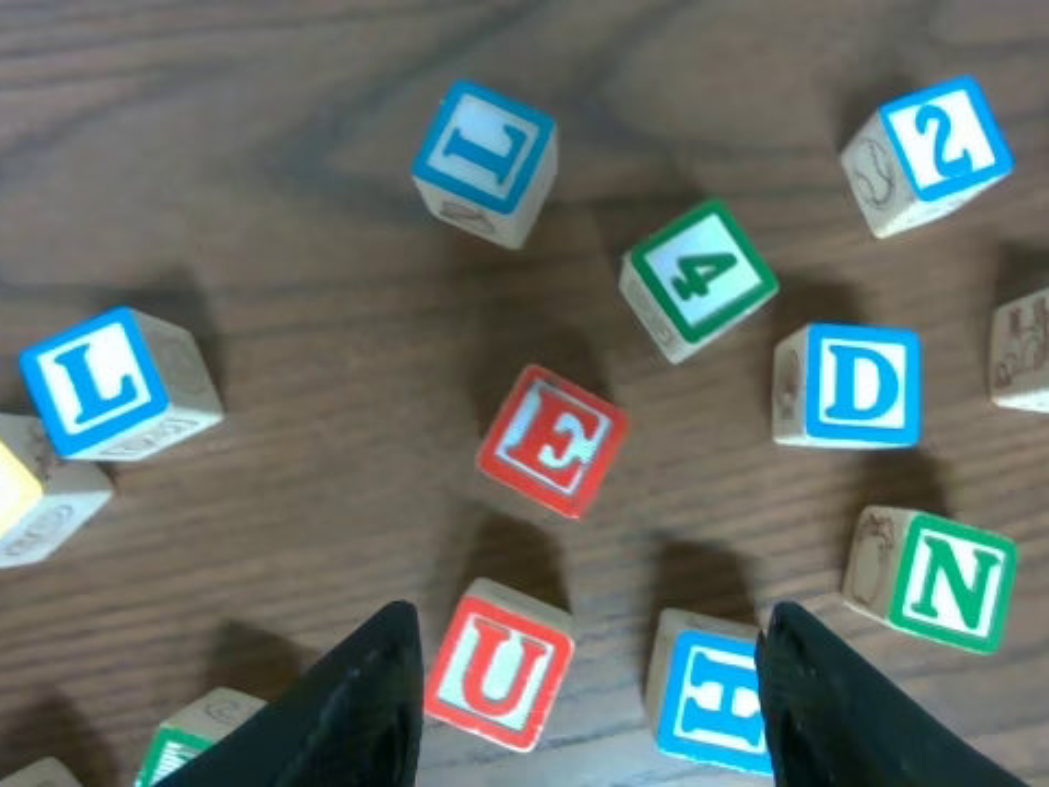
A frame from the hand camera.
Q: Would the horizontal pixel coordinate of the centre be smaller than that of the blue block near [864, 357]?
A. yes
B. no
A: A. yes
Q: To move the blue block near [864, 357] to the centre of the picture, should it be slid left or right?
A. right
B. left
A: B. left
